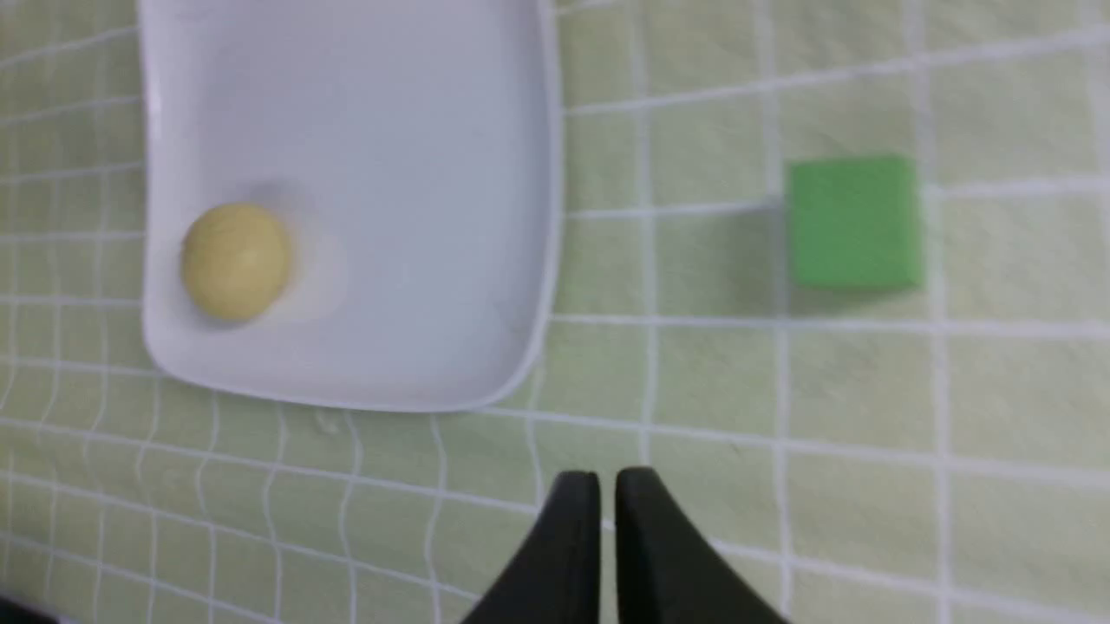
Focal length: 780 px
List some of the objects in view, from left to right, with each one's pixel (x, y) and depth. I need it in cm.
- yellow ball: [236, 257], 34.7 cm
- white tray: [410, 150], 34.1 cm
- green cube: [853, 223], 22.5 cm

